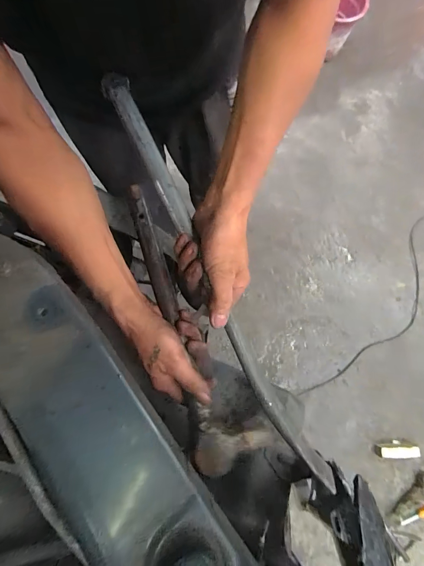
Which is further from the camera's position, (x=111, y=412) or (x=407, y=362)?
(x=407, y=362)

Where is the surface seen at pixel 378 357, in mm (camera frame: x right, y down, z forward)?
(695, 308, 1218)

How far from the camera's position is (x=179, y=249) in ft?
1.097

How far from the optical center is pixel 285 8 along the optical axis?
280 millimetres

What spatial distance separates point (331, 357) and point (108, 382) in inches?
45.72

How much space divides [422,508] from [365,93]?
6.055ft

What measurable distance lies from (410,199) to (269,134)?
1372mm

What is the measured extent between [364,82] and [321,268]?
1058mm

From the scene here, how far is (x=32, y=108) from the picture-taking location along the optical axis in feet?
1.001

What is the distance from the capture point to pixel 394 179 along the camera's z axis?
136.6 cm

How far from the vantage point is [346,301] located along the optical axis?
1.255 metres

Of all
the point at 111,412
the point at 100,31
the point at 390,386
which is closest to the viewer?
the point at 111,412

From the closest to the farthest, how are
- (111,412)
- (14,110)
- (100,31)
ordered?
(111,412) < (14,110) < (100,31)

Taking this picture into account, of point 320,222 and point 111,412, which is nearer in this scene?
point 111,412

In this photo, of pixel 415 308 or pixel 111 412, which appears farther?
pixel 415 308

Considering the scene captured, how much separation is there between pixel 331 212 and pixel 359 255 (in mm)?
233

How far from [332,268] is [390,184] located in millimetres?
506

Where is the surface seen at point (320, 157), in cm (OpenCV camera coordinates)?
(52.8, -61.0, 142.0)

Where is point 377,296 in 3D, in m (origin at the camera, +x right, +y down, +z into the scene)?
(0.716, 0.059, 1.264)

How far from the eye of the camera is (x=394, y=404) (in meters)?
1.170

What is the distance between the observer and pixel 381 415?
115.4 centimetres

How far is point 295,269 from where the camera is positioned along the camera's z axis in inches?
50.13

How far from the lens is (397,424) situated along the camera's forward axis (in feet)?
3.761
